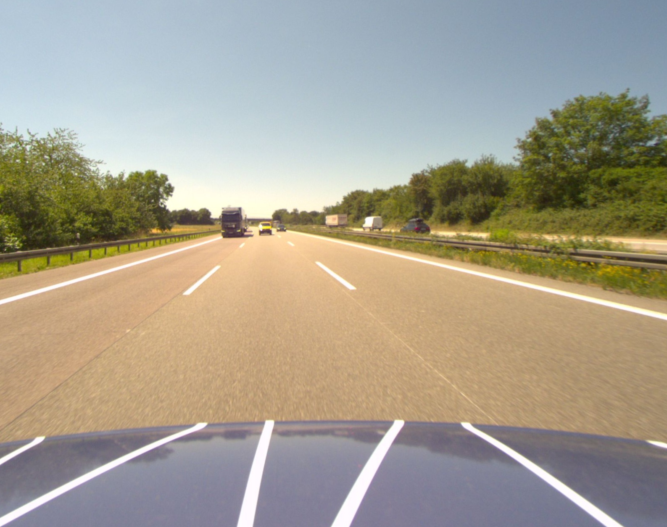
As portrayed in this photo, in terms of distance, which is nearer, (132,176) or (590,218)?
(590,218)

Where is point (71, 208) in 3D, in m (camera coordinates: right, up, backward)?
(-19.88, 4.06, -25.72)

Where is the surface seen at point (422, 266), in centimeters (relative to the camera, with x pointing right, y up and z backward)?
(294, -5, -1418)

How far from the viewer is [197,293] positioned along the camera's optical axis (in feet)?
29.7

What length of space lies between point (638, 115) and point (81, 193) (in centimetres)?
5421

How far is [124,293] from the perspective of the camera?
29.3 feet

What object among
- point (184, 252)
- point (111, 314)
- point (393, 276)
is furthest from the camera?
point (184, 252)

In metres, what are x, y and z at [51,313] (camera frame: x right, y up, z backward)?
(-5.69, -1.04, -6.95)

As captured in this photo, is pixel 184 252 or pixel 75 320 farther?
pixel 184 252

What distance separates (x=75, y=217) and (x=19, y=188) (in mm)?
7008

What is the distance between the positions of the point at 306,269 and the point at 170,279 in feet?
14.9

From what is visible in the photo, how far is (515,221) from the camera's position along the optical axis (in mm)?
49999

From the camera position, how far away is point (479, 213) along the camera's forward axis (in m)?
58.8

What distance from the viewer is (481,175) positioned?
59.8 meters

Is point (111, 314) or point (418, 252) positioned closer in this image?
point (111, 314)

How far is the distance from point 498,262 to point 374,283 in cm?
531

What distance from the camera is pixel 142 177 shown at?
2151 inches

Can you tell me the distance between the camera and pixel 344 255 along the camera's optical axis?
18.7 m

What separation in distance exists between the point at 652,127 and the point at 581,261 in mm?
44151

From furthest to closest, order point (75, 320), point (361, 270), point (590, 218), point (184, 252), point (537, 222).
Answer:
1. point (537, 222)
2. point (590, 218)
3. point (184, 252)
4. point (361, 270)
5. point (75, 320)

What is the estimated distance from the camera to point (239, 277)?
11.9 m

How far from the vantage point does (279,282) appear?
1079cm

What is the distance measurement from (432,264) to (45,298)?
12.1m
